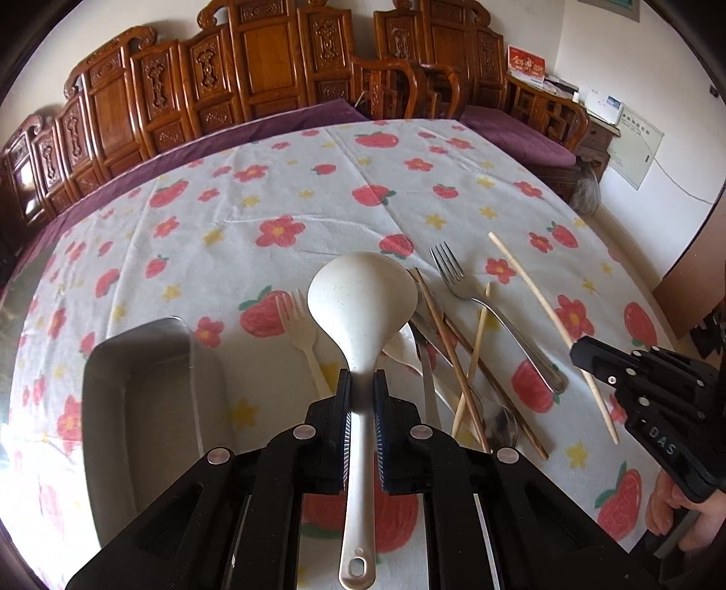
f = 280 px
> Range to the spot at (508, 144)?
689 mm.
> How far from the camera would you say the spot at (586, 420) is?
174 mm.
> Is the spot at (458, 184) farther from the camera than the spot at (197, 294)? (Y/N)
Y.
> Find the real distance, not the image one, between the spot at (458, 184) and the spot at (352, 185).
153 mm.
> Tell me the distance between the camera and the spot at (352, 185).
347 mm.
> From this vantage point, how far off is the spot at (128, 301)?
243 mm.
